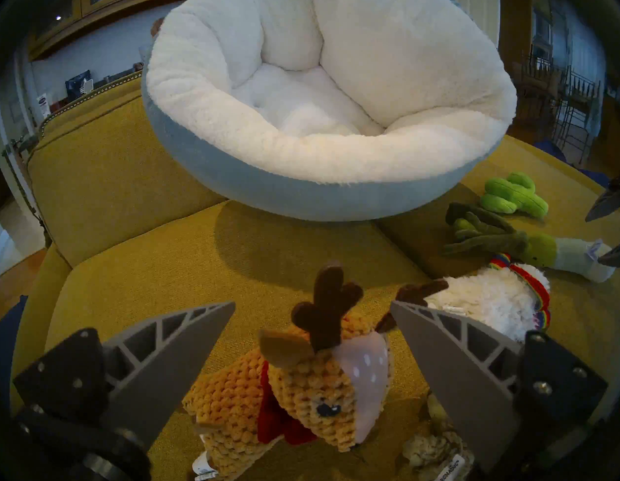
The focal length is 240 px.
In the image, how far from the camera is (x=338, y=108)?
0.41 m

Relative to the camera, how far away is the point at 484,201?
0.34 m

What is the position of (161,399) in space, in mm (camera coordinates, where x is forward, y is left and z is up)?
(63, 45, -48)

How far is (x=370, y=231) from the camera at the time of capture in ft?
1.15

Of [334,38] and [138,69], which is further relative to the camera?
[138,69]

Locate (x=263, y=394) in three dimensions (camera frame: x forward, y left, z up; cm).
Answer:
(13.0, 2.7, -8.9)

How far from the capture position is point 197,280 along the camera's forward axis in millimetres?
296

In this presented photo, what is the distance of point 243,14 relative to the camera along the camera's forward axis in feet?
0.99

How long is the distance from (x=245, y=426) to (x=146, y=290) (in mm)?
252

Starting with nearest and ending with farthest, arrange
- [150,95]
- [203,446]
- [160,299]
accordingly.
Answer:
[203,446] → [150,95] → [160,299]

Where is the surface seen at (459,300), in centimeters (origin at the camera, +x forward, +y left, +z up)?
(22.0, -14.6, -5.9)

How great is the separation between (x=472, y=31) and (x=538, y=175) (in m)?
0.35

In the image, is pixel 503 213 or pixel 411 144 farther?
pixel 503 213

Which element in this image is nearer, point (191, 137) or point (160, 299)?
point (191, 137)

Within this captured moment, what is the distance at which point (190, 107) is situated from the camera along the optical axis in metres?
0.21

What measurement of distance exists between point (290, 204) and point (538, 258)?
0.30 metres

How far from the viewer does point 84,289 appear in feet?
1.03

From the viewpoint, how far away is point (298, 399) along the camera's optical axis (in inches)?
4.04

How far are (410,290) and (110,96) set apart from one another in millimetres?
791

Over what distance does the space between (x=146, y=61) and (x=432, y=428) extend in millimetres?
456

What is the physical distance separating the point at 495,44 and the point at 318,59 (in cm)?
234.8

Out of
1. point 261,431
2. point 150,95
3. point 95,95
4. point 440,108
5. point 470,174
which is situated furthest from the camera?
point 95,95

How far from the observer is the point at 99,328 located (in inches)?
10.19
